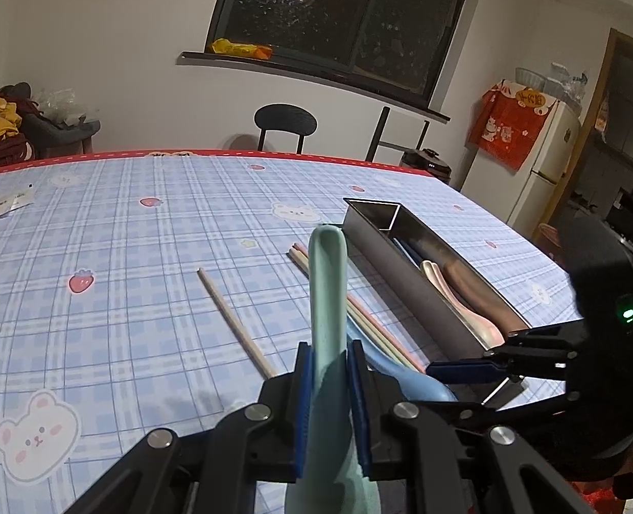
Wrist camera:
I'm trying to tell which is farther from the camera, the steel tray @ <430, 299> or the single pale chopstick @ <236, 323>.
the steel tray

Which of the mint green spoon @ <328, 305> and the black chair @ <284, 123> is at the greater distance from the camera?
the black chair

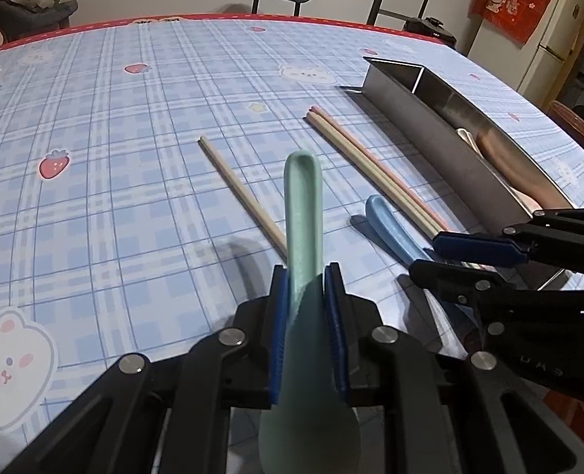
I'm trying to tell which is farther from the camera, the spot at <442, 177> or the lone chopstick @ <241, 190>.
the spot at <442, 177>

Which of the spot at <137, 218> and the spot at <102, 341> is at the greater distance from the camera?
the spot at <137, 218>

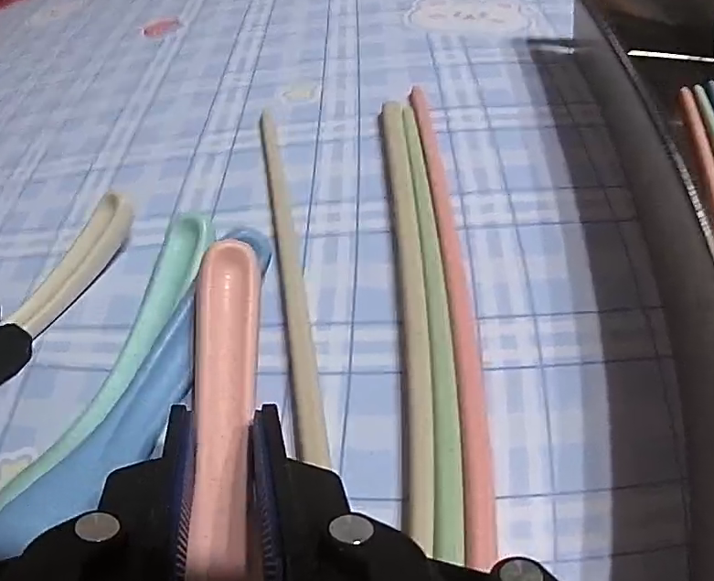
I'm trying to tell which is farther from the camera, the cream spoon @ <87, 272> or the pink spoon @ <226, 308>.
the cream spoon

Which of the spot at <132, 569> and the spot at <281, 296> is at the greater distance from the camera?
the spot at <281, 296>

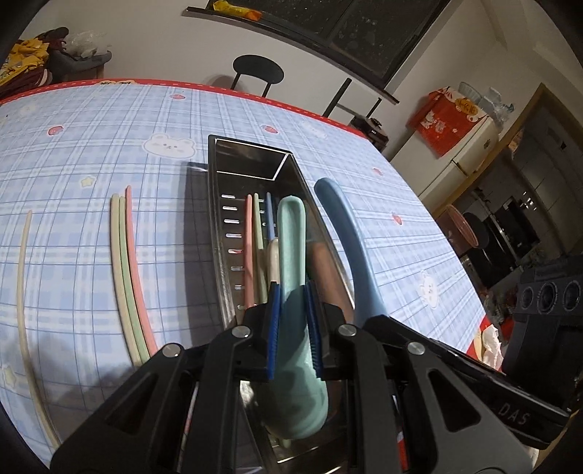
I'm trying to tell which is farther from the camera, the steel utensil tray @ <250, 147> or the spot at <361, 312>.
the steel utensil tray @ <250, 147>

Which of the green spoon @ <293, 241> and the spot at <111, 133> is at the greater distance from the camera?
the spot at <111, 133>

